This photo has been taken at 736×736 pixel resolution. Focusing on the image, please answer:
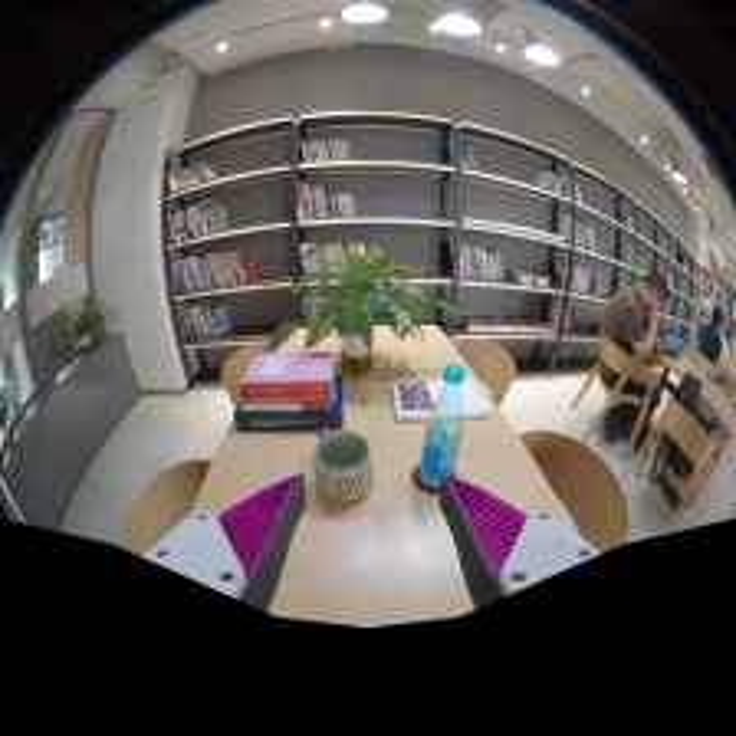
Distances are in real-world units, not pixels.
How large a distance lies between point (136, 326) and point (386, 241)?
7.169 ft

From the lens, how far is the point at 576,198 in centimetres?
158.9

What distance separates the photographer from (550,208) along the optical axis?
6.168 feet

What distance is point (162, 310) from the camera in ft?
5.772

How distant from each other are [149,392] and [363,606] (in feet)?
8.910

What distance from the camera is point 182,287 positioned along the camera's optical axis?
190.5cm

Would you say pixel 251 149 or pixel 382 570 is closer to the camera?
pixel 382 570

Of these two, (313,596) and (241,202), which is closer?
(313,596)

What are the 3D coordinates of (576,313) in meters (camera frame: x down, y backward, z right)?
(-0.555, -2.367, 2.156)

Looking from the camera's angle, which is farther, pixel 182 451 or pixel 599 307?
pixel 599 307

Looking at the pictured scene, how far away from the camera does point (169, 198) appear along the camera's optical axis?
1459 mm

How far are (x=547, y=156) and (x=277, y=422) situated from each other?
9.038ft

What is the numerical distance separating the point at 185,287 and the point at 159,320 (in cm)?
34.5

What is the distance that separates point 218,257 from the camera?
1.836 meters

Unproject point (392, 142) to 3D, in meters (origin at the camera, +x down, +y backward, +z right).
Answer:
(-1.699, -1.671, 0.177)

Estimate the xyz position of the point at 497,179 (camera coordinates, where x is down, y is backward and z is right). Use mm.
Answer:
(-1335, -1554, 913)

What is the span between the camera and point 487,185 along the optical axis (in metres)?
1.806

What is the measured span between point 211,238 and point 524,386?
8.888 ft

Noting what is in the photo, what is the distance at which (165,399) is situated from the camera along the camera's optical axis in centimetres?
203.9

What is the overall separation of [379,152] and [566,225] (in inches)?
65.62

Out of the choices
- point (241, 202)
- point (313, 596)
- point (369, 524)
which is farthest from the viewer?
point (241, 202)

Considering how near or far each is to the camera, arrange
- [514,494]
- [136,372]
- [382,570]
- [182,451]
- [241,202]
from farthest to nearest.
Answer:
1. [136,372]
2. [241,202]
3. [182,451]
4. [514,494]
5. [382,570]

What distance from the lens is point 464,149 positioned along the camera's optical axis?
1.548 m
